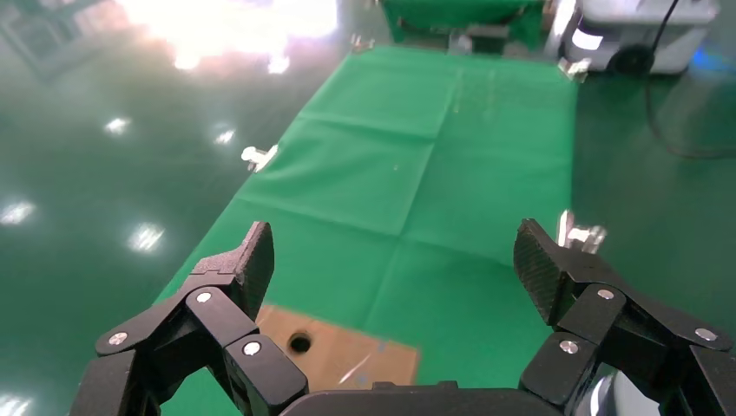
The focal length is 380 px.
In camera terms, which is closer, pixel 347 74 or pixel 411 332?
pixel 411 332

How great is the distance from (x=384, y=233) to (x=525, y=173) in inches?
12.74

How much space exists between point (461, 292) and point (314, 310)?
0.24m

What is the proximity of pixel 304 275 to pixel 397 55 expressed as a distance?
2.419ft

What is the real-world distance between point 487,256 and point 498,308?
3.75 inches

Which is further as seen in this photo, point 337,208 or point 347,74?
point 347,74

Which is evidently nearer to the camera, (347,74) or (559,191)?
(559,191)

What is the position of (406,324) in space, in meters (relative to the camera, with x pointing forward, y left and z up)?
(0.583, -0.058, -0.173)

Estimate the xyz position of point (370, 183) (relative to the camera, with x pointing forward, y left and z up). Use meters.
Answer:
(0.771, -0.003, 0.060)

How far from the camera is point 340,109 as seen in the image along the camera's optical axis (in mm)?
926

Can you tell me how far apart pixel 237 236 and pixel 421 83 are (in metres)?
0.61

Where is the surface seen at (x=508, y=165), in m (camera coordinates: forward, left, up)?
(0.787, -0.290, 0.098)

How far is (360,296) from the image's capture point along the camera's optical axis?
613 millimetres

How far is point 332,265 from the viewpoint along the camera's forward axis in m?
0.65

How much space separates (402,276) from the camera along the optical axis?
2.083 ft

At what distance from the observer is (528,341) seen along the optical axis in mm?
563

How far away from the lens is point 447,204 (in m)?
0.73

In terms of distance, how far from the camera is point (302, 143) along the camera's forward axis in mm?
852

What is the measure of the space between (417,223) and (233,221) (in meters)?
0.35

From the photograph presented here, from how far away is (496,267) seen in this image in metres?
0.64

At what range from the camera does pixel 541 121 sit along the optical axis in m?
0.87
